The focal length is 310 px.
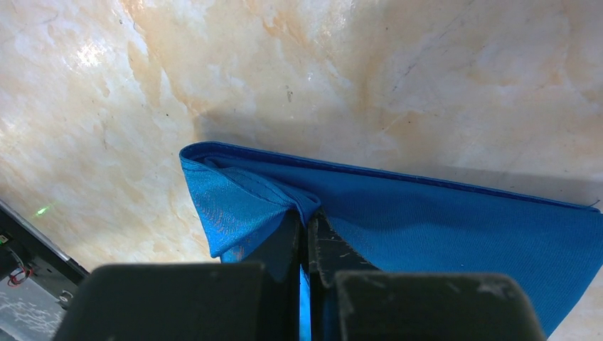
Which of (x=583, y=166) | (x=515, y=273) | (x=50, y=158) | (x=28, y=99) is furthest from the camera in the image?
(x=50, y=158)

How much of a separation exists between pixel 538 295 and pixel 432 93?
10.0 centimetres

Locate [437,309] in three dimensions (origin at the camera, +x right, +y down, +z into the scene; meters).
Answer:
(0.013, 0.014, 0.031)

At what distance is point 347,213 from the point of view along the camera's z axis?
0.457 feet

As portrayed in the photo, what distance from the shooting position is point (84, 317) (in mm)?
30

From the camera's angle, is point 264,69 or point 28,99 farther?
point 28,99

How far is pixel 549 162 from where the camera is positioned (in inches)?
4.09

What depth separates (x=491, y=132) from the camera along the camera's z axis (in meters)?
0.10

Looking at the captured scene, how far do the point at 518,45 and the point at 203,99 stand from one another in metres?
0.12

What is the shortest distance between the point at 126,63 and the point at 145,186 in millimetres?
80

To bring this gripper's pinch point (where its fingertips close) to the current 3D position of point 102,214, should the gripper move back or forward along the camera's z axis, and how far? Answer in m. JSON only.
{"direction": "forward", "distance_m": 0.077}

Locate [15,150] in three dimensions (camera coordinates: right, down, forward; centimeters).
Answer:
(-20.4, -1.4, 21.3)

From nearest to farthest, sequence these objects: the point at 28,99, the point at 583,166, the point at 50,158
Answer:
the point at 583,166 < the point at 28,99 < the point at 50,158

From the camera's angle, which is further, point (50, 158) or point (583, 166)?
point (50, 158)

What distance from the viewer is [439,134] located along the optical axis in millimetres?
111

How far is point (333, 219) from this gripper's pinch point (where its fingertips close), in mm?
14

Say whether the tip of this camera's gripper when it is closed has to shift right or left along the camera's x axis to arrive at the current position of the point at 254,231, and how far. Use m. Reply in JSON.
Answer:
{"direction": "left", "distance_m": 0.025}

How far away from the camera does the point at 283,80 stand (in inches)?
4.62

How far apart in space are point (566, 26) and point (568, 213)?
0.219ft

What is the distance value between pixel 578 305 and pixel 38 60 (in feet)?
0.93

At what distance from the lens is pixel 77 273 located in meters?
0.32

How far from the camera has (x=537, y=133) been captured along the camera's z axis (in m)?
0.10

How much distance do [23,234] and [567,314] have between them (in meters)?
0.42

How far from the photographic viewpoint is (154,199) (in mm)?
193

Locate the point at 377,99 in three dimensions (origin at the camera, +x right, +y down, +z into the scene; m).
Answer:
(0.025, -0.025, 0.110)

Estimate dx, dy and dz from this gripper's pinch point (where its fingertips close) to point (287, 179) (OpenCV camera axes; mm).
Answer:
(-9, -15, -9)
